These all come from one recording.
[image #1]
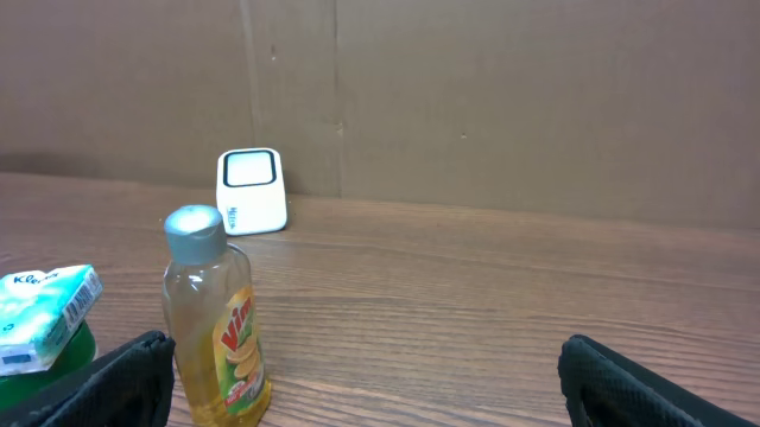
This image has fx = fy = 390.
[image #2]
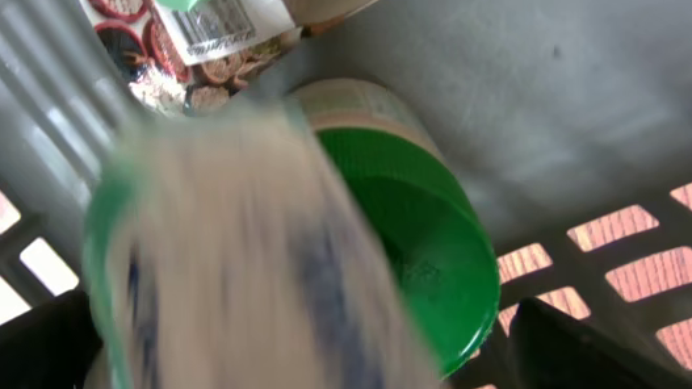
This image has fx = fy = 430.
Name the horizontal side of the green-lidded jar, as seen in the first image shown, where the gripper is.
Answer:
Right
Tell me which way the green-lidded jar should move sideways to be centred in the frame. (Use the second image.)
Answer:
Left
